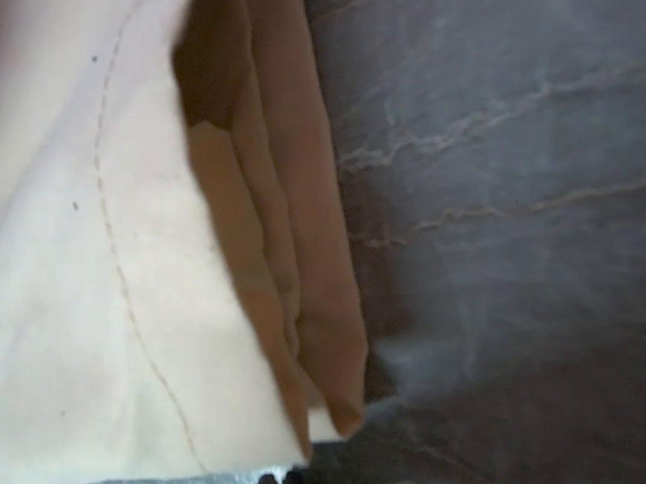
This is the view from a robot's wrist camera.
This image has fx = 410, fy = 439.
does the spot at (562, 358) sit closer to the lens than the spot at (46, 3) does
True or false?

True.

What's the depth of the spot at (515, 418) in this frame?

3.0 inches.

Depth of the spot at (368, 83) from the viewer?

3.5 inches from the camera.

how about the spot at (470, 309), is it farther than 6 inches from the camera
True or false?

False.

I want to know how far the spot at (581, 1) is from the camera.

About 2.9 inches.

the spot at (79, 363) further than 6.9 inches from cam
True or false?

False.

